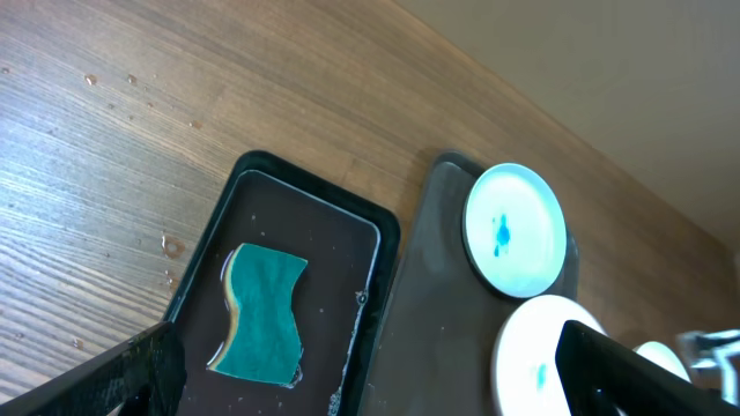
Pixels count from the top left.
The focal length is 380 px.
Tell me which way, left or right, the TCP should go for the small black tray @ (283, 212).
Left.

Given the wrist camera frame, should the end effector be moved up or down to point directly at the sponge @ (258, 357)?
Down.

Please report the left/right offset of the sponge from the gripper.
Left by 96 millimeters.

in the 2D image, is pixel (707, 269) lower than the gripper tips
No.

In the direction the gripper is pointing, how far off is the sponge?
Approximately 160 millimeters.

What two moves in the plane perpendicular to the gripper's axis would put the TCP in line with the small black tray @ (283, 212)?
Left by 91 millimeters and down by 104 millimeters.

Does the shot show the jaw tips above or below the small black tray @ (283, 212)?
Below.

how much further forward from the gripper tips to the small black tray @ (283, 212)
Approximately 281 millimeters.

